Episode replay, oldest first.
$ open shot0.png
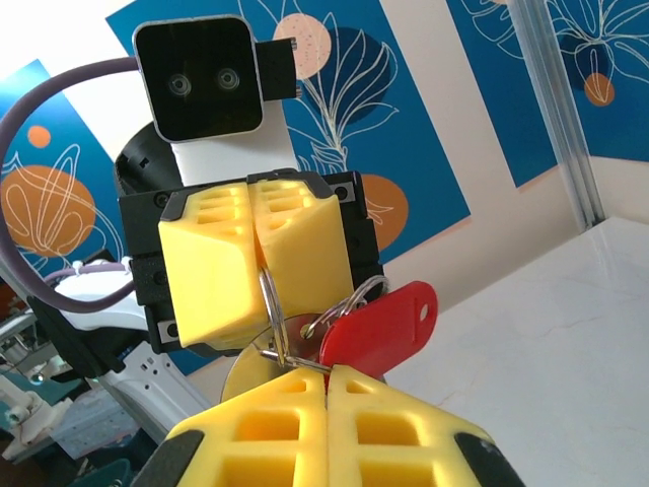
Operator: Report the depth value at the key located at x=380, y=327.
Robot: 0.100 metres
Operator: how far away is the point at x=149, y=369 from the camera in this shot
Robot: 0.465 metres
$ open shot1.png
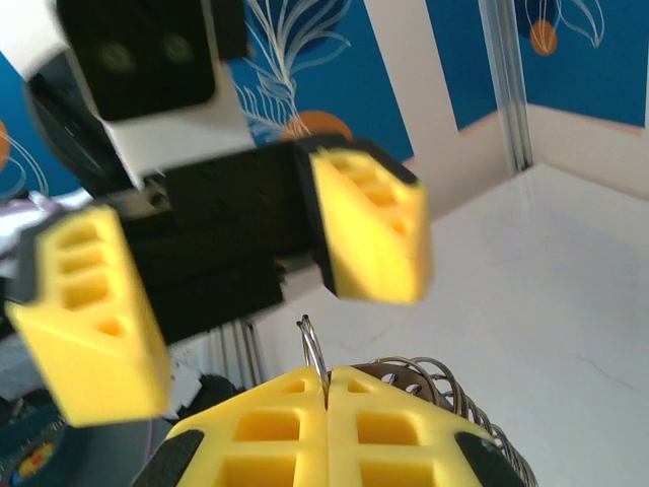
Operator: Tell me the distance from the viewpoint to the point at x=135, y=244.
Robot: 0.144 metres
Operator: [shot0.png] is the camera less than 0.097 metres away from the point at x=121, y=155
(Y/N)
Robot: N
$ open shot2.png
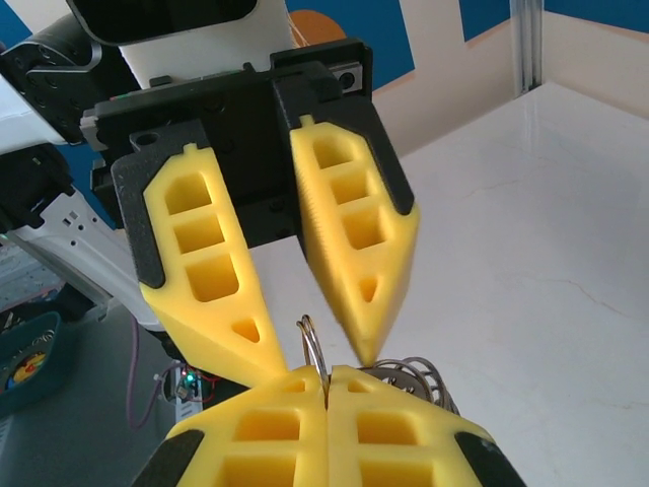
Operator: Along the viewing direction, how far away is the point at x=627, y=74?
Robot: 0.635 metres
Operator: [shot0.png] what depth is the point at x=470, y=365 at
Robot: 0.647 metres
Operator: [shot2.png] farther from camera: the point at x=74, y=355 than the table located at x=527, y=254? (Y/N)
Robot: Y
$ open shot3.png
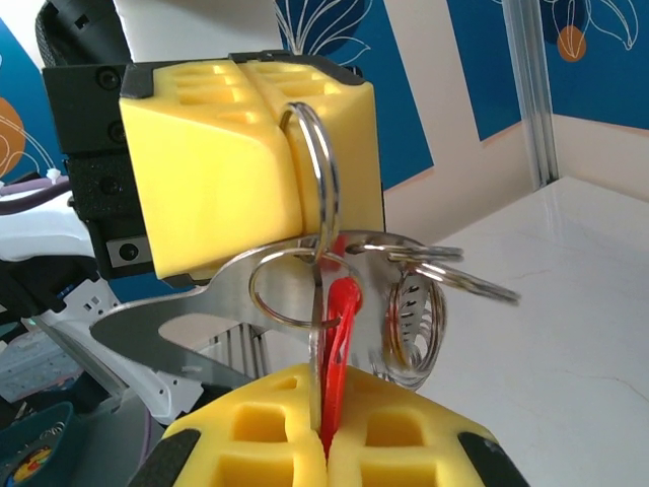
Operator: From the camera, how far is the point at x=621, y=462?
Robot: 0.393 metres
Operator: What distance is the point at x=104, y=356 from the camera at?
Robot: 0.439 metres
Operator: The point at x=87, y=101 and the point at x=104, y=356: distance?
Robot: 0.407 metres
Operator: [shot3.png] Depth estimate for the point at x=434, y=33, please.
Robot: 0.702 metres
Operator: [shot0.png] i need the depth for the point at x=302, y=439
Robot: 0.062 metres
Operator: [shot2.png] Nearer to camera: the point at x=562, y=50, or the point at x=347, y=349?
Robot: the point at x=347, y=349
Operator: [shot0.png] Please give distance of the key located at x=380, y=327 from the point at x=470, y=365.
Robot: 0.619 metres
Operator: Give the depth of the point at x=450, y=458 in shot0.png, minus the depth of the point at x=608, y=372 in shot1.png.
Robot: -0.421 metres
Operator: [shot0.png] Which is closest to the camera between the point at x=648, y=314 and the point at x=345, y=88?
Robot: the point at x=648, y=314
